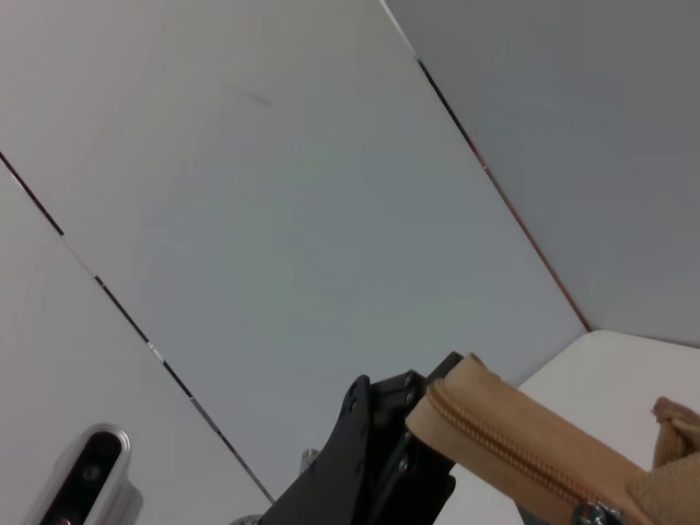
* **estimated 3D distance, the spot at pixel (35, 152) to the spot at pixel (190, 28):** 7.3 inches
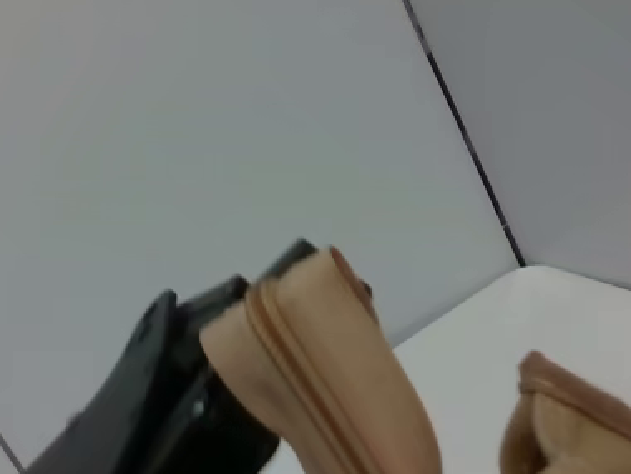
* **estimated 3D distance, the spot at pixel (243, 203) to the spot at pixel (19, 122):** 6.3 inches
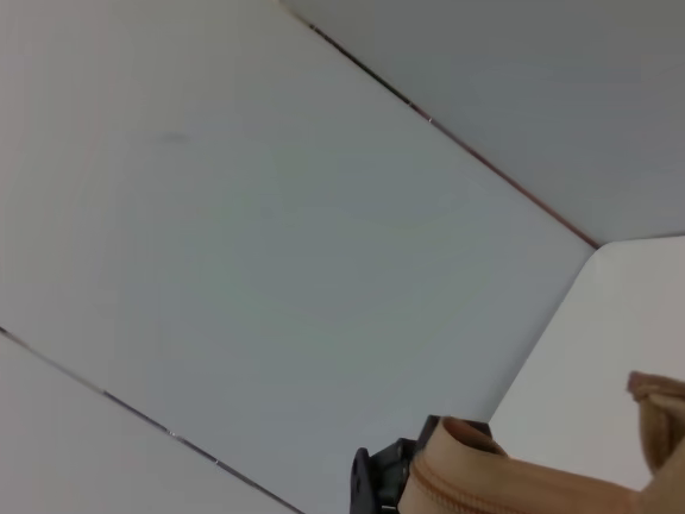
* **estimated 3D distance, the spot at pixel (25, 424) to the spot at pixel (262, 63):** 15.4 inches
